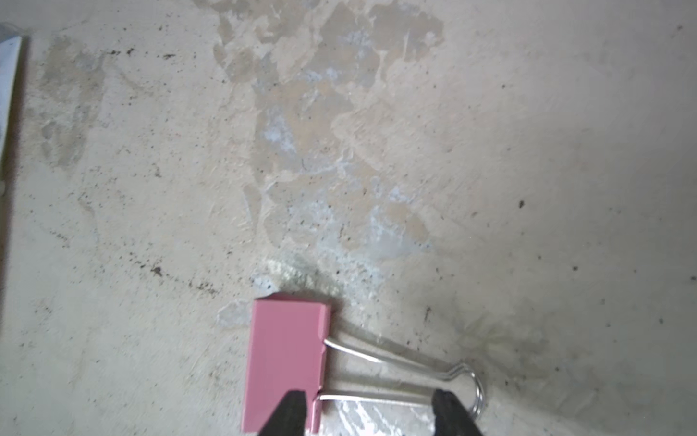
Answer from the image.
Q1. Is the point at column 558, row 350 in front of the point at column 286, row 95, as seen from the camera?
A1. yes

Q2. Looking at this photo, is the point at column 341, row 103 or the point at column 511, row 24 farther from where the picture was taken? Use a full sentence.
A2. From the camera's viewpoint, the farther of the point at column 341, row 103 and the point at column 511, row 24 is the point at column 341, row 103.

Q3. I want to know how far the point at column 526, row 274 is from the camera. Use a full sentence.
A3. Along the camera's viewing axis, the point at column 526, row 274 is 12.0 cm out.

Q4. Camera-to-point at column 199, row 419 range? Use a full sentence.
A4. The estimated depth of the point at column 199, row 419 from the camera is 17.1 cm.

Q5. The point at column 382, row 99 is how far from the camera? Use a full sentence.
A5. The point at column 382, row 99 lies at roughly 15.0 cm from the camera.

